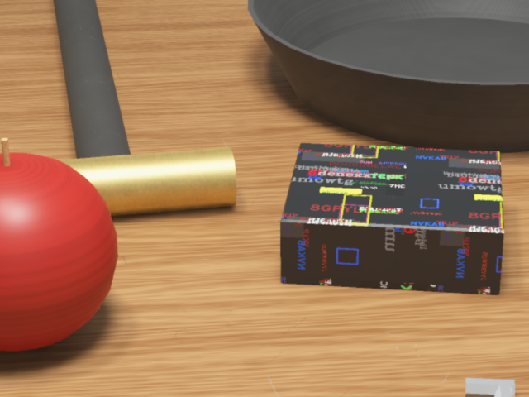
Question: Estimate how far from the lens the box near (393,219) is. Roughly is fine.
Answer: Roughly 58 centimetres from the viewpoint.

Question: What's the depth to the surface at (345,183)? Roughly is fine.
Answer: I'd estimate 62 centimetres.

Question: What is the distance between the surface at (41,232) and the box near (393,219), measured point to point? Roughly is fine.
Answer: approx 15 centimetres

Question: How far from the surface at (89,136) is the surface at (345,183)? Roughly is fine.
Answer: ~13 centimetres

Question: The surface at (504,141) — depth? Roughly is fine.
Answer: Looks like 71 centimetres.

Question: From where this photo was taken, how far away is the surface at (392,346)? Roughly is fine.
Answer: Estimated at 55 centimetres.

Question: Distance from camera to the surface at (89,136) minus distance to the surface at (41,232): what is it? Roughly is fine.
Answer: 16 centimetres, approximately.

Question: Which is closest to the camera between the surface at (342,55) and the surface at (507,319)?
Answer: The surface at (507,319) is nearer.

